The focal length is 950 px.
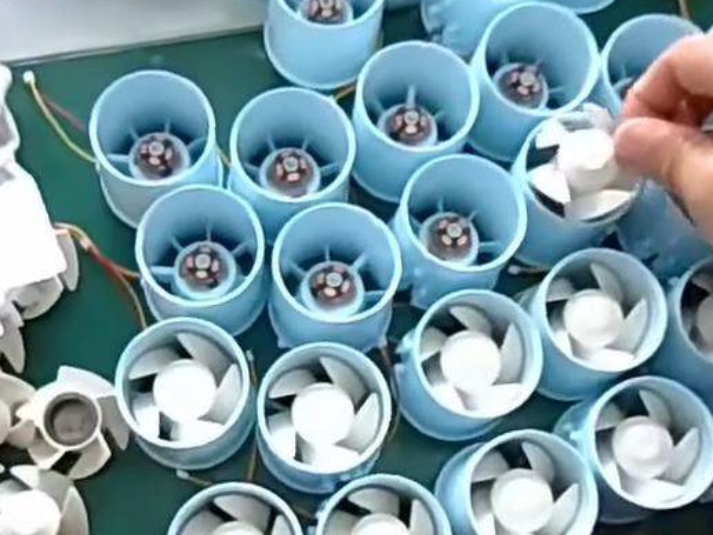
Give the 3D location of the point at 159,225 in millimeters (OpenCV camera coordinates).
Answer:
(-87, -18, 418)

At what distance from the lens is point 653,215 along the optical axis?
16.71 inches

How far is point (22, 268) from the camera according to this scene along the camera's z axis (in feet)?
1.273

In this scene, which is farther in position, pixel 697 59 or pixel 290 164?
pixel 290 164

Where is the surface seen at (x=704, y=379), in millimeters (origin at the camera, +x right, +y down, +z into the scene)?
(141, 47, 394)

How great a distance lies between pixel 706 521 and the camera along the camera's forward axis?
1.337 feet

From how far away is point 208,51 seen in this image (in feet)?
1.525

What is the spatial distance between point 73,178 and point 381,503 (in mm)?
205

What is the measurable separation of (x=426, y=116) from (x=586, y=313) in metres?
0.113

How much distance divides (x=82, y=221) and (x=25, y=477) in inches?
4.73

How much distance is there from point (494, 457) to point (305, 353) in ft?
0.291

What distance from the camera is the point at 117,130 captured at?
0.431m

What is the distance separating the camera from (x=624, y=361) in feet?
1.291

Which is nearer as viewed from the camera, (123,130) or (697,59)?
(697,59)

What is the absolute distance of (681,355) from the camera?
15.44 inches

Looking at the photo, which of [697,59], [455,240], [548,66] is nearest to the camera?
[697,59]

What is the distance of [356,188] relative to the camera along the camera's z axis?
450 mm

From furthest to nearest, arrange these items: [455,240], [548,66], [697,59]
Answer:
1. [548,66]
2. [455,240]
3. [697,59]

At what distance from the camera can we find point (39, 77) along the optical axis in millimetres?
450

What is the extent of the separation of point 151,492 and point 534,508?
15.9 cm

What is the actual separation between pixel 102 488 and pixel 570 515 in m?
0.192

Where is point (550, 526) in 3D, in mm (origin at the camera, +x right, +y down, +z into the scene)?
(76, 102, 370)
